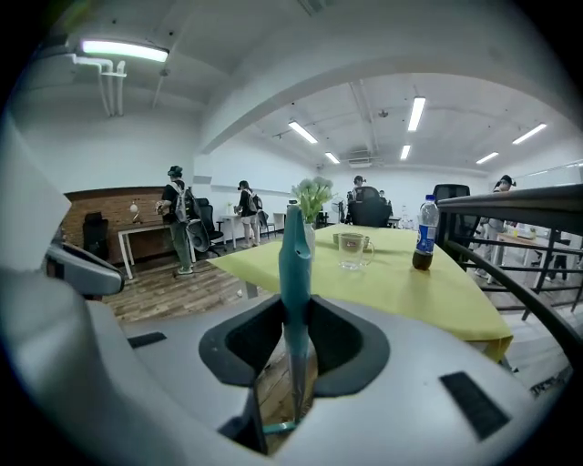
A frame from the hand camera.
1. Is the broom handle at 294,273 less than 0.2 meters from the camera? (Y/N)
Y
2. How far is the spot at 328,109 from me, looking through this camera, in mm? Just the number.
3010
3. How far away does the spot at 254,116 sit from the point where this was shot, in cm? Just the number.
163.9
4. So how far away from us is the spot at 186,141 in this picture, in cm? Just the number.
243.1
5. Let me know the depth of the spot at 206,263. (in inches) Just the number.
92.6
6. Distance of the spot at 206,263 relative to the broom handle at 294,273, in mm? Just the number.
2882
